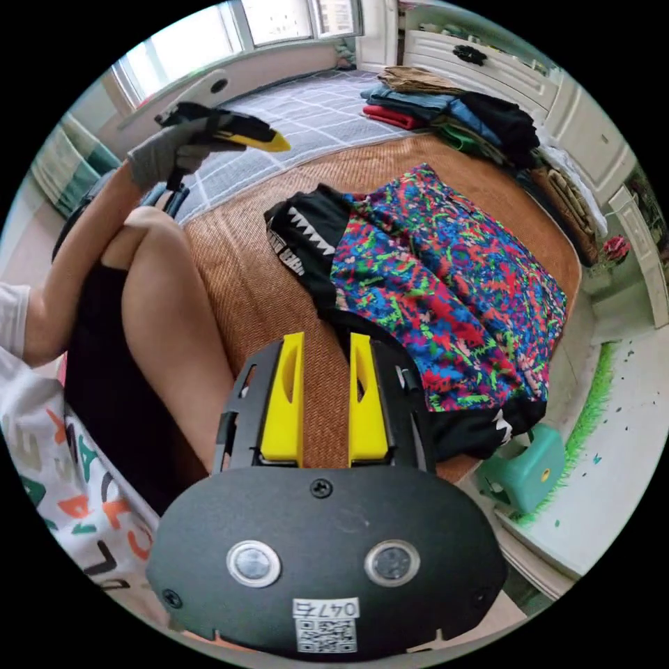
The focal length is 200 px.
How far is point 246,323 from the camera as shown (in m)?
0.323

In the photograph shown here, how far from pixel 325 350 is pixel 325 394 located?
71 mm

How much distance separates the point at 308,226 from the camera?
0.353 metres

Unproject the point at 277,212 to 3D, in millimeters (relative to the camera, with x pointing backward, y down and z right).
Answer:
(-349, -265, -124)

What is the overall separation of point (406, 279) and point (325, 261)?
0.145 meters

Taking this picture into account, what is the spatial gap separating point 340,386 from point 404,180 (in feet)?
1.632

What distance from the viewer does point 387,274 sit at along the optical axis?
30.5 cm

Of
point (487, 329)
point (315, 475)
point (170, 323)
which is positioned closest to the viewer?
point (315, 475)

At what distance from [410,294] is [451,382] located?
152mm

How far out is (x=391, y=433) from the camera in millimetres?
66

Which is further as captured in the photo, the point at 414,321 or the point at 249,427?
the point at 414,321

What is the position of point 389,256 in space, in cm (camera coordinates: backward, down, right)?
(-32.0, -14.5, 9.3)

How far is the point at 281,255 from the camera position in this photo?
1.119 ft

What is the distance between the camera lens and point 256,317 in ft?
1.066

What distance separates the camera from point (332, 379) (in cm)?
31.4

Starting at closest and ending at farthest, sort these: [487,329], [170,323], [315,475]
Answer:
1. [315,475]
2. [170,323]
3. [487,329]

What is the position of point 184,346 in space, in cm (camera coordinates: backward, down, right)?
(-22.1, 1.0, -20.7)

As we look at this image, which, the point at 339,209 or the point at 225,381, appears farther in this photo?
the point at 339,209

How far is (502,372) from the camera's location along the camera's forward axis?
25.4 cm

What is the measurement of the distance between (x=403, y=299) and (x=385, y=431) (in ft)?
0.881

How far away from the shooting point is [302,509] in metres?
0.039

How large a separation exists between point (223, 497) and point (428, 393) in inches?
11.03

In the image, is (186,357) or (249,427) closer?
(249,427)
